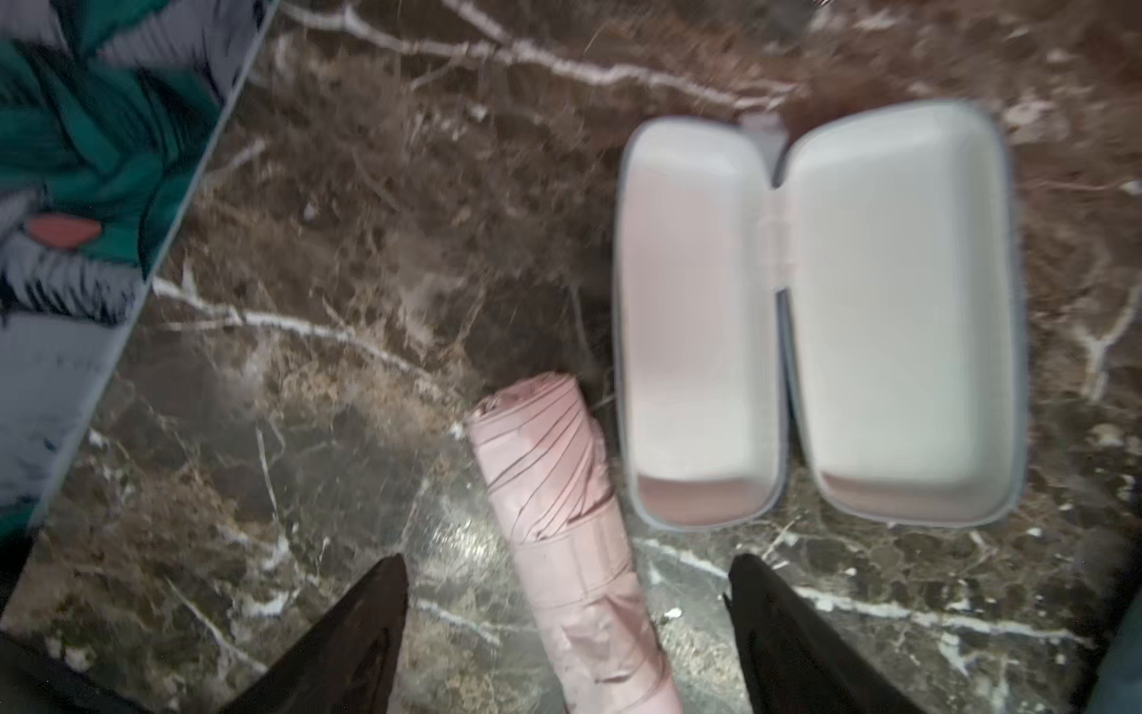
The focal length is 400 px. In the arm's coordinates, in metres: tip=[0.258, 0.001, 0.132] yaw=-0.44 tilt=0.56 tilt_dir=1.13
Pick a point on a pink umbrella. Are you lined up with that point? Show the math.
Pink umbrella: pixel (555, 512)
Spot straight below the gripper: (561, 493)
Offset right in the image ≈ -0.002 m
Offset up in the image ≈ -0.008 m
Image right, in the arm's axes = (cos(yaw), sin(yaw)) = (cos(-0.44), sin(-0.44)) = (0.905, -0.426)
Image up, in the arm's axes = (-sin(yaw), cos(yaw)) = (0.426, 0.905)
Move = offset right × image right + offset up × image up = -0.002 × (0.905, -0.426) + (-0.008) × (0.426, 0.905) = (-0.005, -0.006) m
Goal = tip + move = (0.258, 0.001) + (-0.005, -0.006) = (0.253, -0.005) m
Distance to move = √((-0.005)² + (-0.006)²) = 0.008 m
Lined up (within 0.02 m)? 0.008 < 0.02, so yes
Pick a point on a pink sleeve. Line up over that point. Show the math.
Pink sleeve: pixel (577, 548)
Spot straight below the gripper: (561, 493)
Offset right in the image ≈ 0.007 m
Offset up in the image ≈ -0.021 m
Image right, in the arm's axes = (cos(yaw), sin(yaw)) = (cos(-0.44), sin(-0.44)) = (0.905, -0.426)
Image up, in the arm's axes = (-sin(yaw), cos(yaw)) = (0.426, 0.905)
Move = offset right × image right + offset up × image up = 0.007 × (0.905, -0.426) + (-0.021) × (0.426, 0.905) = (-0.003, -0.022) m
Goal = tip + move = (0.258, 0.001) + (-0.003, -0.022) = (0.255, -0.021) m
Distance to move = √((-0.003)² + (-0.022)²) = 0.022 m
Already lined up (within 0.02 m)? 0.022 ≥ 0.02, so no
